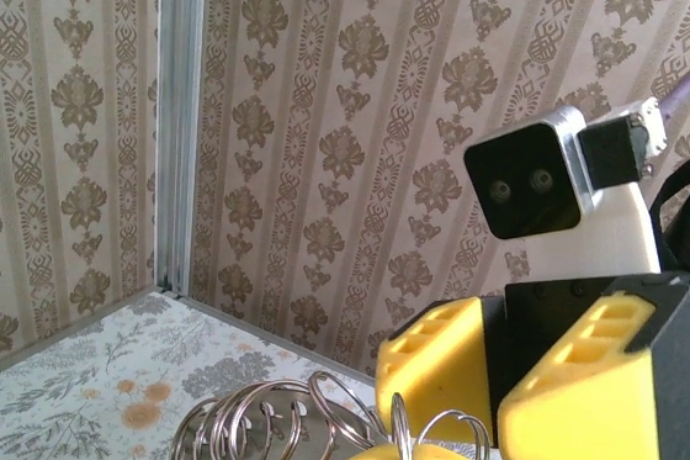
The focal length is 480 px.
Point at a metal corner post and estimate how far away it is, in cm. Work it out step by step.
Pixel: (181, 95)
Opposite edges: (156, 144), (196, 146)
Size in pixels = sqrt((196 - 156)^2 + (146 - 144)^2) = 40 px
Real size ≈ 5.6 cm
Distance from the camera = focal length * real size / size in pixels = 480 * 5.6 / 40 = 67.2 cm
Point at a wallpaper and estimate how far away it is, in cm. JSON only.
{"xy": [78, 54], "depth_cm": 54.9}
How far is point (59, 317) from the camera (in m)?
0.660
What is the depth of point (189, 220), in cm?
78.4
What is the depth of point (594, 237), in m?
0.174
